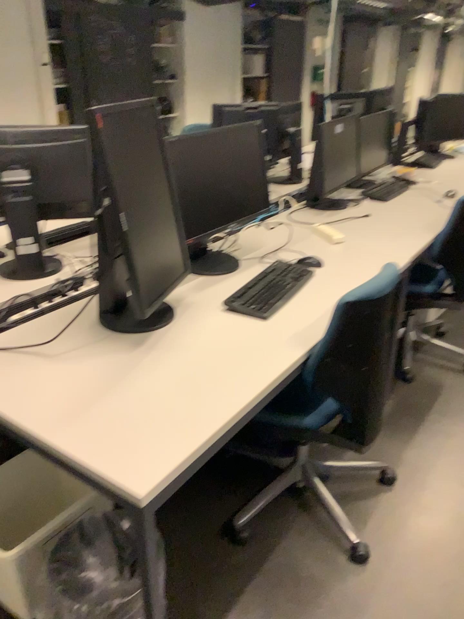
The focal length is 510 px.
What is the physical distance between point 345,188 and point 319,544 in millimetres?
2260

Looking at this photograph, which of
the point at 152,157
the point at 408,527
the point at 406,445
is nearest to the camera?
the point at 152,157

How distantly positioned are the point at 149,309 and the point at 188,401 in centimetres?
46

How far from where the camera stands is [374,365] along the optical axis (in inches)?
62.8

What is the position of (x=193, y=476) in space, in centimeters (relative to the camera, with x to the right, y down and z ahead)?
(-14, 67, 197)

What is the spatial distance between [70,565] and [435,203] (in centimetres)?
277

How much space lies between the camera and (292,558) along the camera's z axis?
169cm

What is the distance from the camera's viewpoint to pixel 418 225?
272 cm

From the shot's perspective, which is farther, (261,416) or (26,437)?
(261,416)

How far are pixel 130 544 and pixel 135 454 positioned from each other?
1.54 ft

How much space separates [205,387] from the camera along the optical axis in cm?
130

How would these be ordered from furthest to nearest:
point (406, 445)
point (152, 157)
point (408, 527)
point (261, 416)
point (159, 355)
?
point (406, 445) > point (408, 527) > point (261, 416) > point (152, 157) > point (159, 355)

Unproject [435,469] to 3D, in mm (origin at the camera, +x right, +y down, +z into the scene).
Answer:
(831, 677, 2084)

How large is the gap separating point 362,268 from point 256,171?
1.93 ft

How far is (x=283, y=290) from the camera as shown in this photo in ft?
6.09

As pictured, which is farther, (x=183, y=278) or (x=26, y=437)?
(x=183, y=278)

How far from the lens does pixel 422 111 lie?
13.5 ft

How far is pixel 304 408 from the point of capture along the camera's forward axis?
67.6 inches

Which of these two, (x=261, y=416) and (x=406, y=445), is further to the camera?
(x=406, y=445)

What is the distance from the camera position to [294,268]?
6.74 feet

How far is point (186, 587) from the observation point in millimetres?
1585

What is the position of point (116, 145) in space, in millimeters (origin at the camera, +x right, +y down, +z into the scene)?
(-301, -413, 1341)

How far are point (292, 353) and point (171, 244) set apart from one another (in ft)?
1.88
